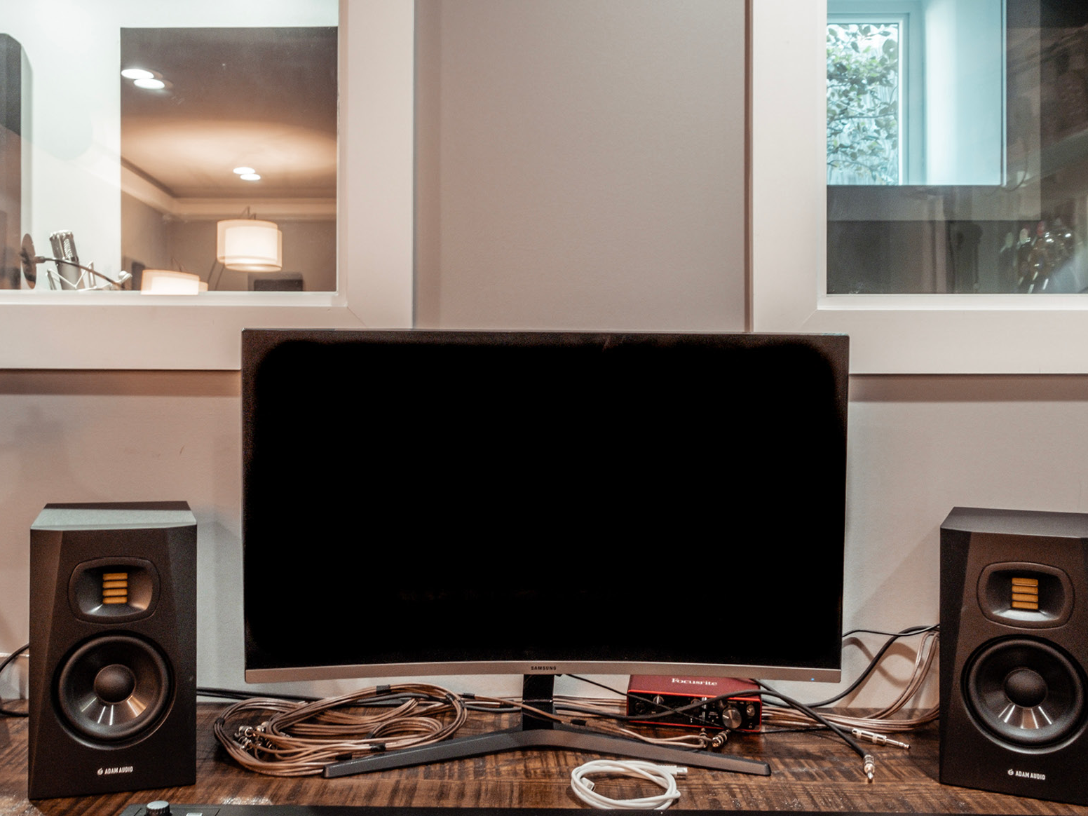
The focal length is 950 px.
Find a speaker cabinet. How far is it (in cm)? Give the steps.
Pixel: (1028, 653)
Opposite edges: (1019, 510), (1039, 796)
Apparent size = √((1039 − 1019)² + (796 − 510)²) = 287 px
True size ≈ 28.9 cm
Distance = focal length × true size / apparent size = 950 × 28.9 / 287 = 95.7 cm
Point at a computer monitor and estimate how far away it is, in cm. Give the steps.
Pixel: (541, 502)
Opposite edges: (247, 502), (840, 502)
Apparent size = 840 − 247 = 593 px
True size ≈ 64.5 cm
Distance = focal length × true size / apparent size = 950 × 64.5 / 593 = 103.3 cm
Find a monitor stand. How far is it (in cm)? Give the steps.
Pixel: (547, 737)
Opposite edges: (328, 767), (770, 767)
Apparent size = 770 − 328 = 442 px
True size ≈ 47.8 cm
Distance = focal length × true size / apparent size = 950 × 47.8 / 442 = 102.7 cm
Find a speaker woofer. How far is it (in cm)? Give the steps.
Pixel: (1026, 691)
Opposite edges: (967, 664), (1085, 718)
Apparent size = √((1085 − 967)² + (718 − 664)²) = 130 px
True size ≈ 13.1 cm
Distance = focal length × true size / apparent size = 950 × 13.1 / 130 = 95.7 cm
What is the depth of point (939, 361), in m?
1.17
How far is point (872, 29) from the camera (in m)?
1.24
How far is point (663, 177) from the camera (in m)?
1.19
